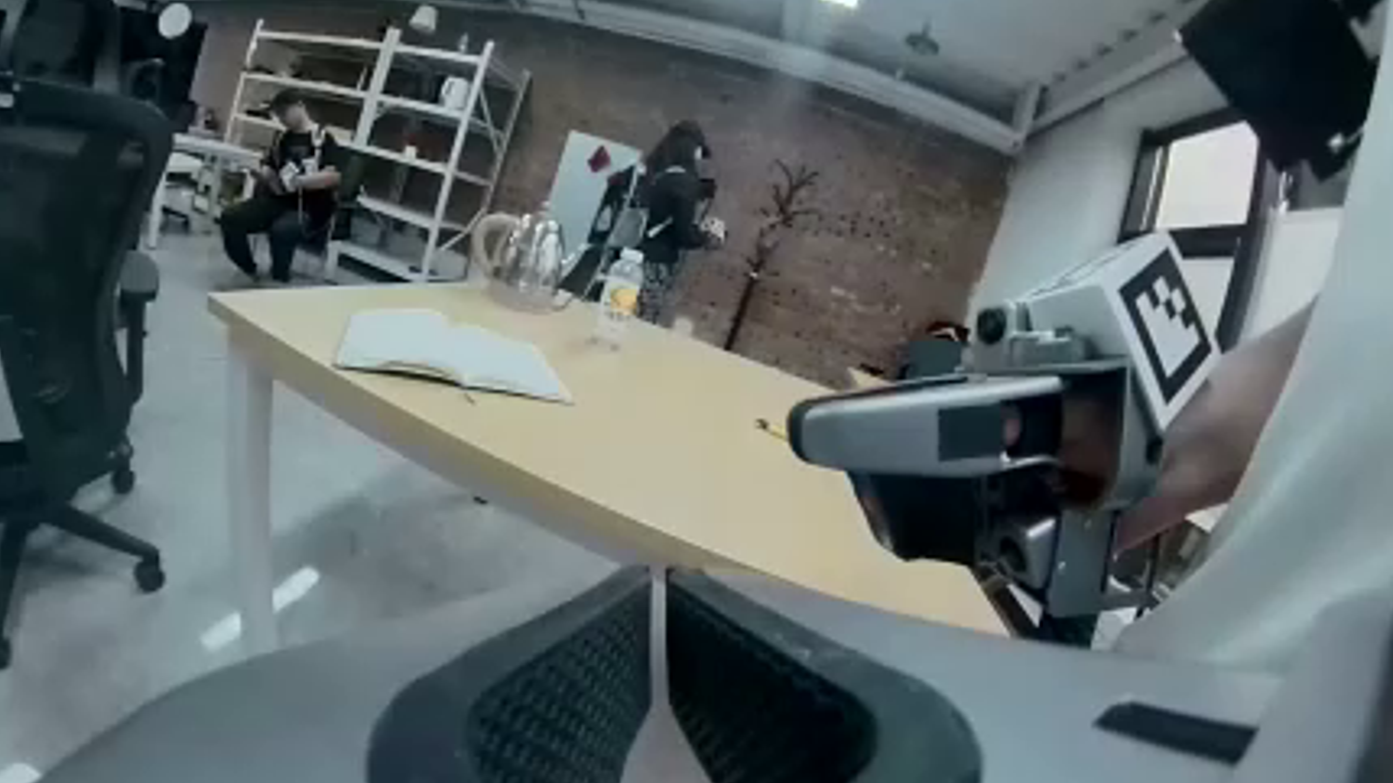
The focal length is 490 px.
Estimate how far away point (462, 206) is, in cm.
392.8
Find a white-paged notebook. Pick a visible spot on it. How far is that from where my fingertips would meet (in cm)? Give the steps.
Where the fingertips would meet: at (681, 563), depth ≈ 11.0 cm
White-paged notebook: at (410, 339), depth ≈ 63.5 cm
Forward = object depth - fingertip depth = 63.5 - 11.0 = 52.5 cm
Right of the fingertips ≈ -33.4 cm
Down from the fingertips ≈ -5.1 cm
Total distance = √(forward² + right² + down²) = √(52.5² + (-33.4)² + (-5.1)²) = 62.4 cm
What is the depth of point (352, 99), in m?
3.588
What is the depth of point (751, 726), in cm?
7.4
